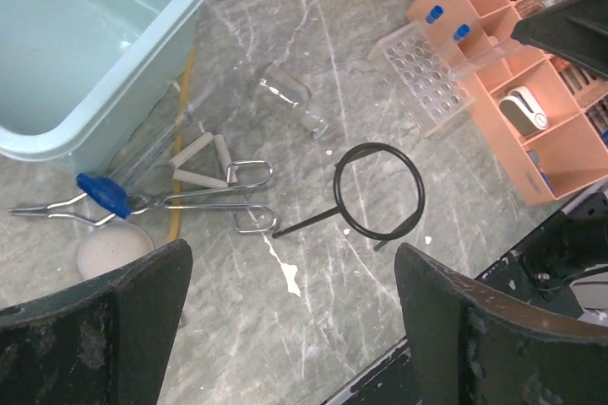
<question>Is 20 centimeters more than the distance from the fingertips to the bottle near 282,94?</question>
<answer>No.</answer>
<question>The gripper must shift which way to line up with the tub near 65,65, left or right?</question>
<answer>Left.</answer>
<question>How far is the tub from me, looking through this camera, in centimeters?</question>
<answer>36.3 centimeters.</answer>
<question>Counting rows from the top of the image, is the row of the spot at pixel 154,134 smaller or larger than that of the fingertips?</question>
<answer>Smaller.</answer>
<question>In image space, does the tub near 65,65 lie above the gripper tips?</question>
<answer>Yes.</answer>
